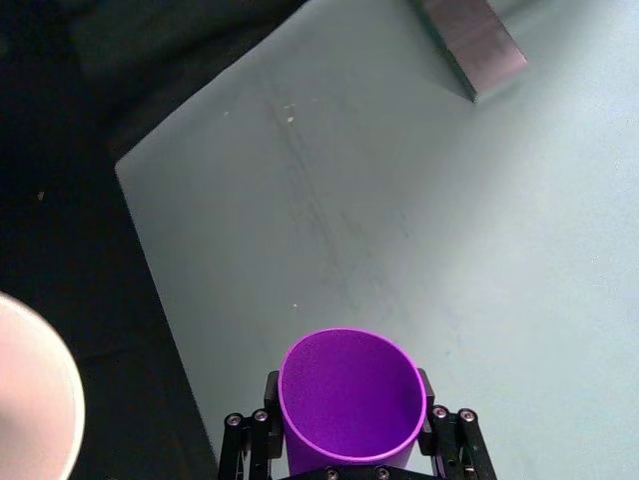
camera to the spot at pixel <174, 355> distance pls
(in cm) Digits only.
43.3

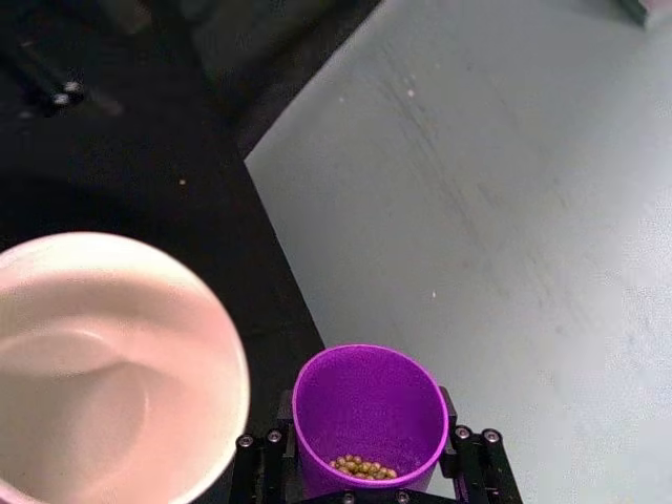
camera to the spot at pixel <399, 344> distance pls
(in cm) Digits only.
71.8

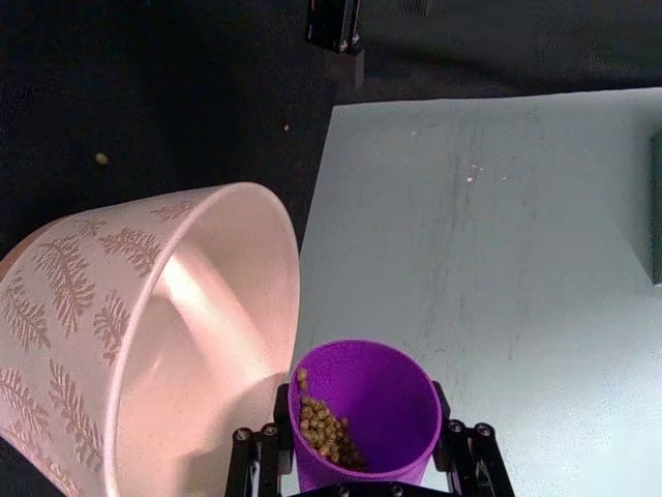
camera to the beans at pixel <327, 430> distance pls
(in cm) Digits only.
16.0

